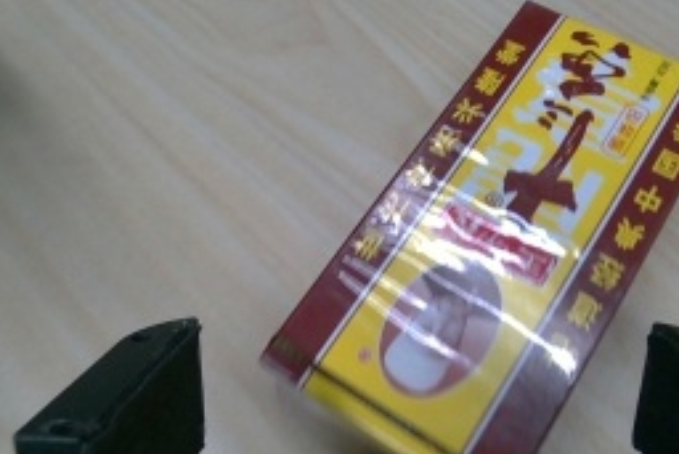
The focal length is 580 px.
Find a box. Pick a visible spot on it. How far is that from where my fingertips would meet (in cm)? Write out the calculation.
Where the fingertips would meet: pixel (408, 341), depth ≈ 11.2 cm
Box: pixel (438, 335), depth ≈ 12.4 cm
Ahead = object depth - fingertip depth = 12.4 - 11.2 = 1.2 cm
Right of the fingertips ≈ 0.8 cm
Down from the fingertips ≈ 0.0 cm
Straight-line distance = √(ahead² + right² + down²) = √(1.2² + 0.8² + 0.0²) = 1.4 cm
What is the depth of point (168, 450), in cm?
7.9
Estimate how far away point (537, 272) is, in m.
0.13
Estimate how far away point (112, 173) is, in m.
0.18
